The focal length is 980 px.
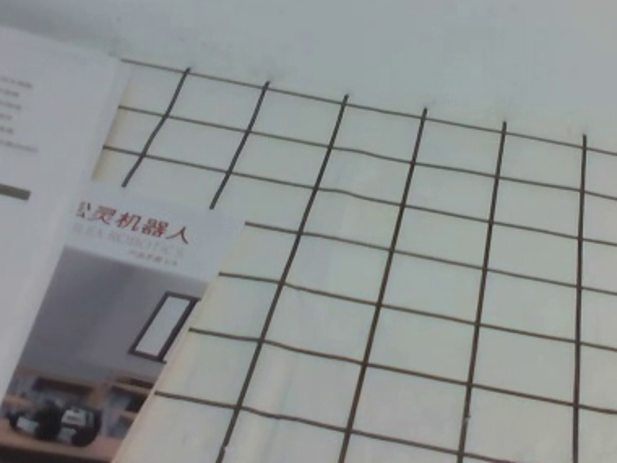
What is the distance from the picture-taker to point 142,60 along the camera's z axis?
61.6cm

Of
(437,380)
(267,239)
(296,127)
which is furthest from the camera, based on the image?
(296,127)

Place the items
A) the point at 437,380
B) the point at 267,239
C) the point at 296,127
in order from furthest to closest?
the point at 296,127, the point at 267,239, the point at 437,380

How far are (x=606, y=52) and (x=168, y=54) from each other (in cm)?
25.9

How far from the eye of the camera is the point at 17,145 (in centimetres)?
52.9

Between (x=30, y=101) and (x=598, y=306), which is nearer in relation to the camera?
(x=598, y=306)

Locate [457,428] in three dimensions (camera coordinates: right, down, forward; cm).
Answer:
(6.4, 8.5, 41.6)

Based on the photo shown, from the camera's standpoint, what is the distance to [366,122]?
23.04 inches

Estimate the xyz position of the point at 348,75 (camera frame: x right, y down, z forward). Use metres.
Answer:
(0.024, -0.093, 0.599)

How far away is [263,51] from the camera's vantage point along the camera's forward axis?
600 mm

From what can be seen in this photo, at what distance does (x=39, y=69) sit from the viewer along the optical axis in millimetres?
583

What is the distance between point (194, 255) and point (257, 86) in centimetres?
15.5

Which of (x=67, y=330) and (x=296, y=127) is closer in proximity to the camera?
(x=67, y=330)

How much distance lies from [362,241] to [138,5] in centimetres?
20.7

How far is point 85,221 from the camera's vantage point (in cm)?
49.7

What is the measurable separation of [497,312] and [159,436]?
0.173 m

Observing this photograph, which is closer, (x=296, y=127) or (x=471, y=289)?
(x=471, y=289)

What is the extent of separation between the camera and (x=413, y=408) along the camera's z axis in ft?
1.388

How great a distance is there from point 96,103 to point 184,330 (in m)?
0.183

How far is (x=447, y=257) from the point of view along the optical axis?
19.72 inches

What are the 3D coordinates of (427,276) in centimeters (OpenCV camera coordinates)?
(5.9, 2.3, 48.8)

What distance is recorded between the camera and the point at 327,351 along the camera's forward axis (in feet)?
1.462

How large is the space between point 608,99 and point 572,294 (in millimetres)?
147
